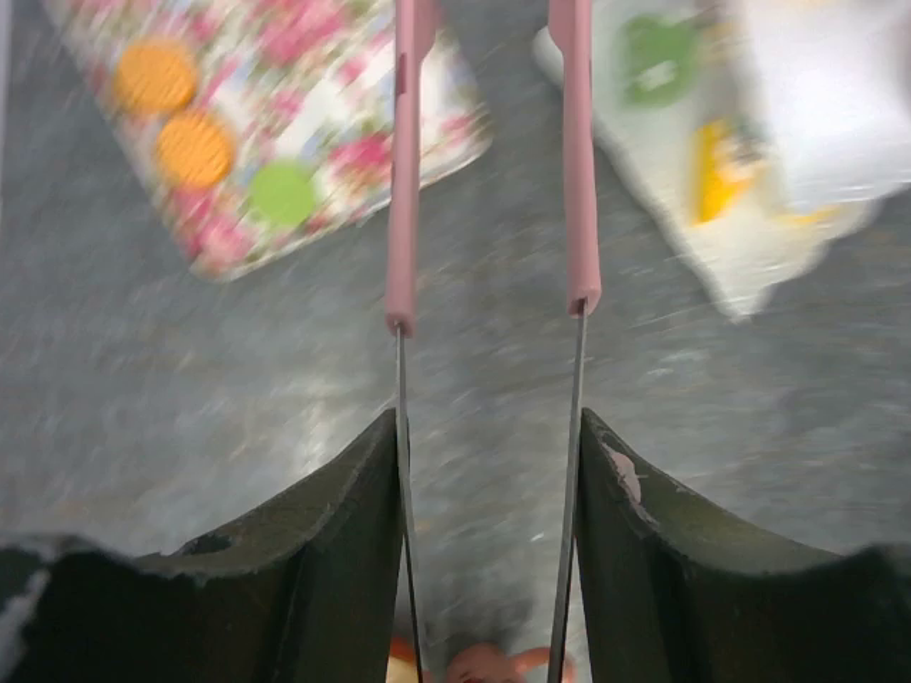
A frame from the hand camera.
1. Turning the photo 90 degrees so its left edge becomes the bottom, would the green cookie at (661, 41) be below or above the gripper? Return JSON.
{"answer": "above"}
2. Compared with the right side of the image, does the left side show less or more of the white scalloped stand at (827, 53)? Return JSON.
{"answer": "less"}
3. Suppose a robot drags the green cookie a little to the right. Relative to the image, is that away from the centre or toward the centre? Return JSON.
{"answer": "away from the centre"}
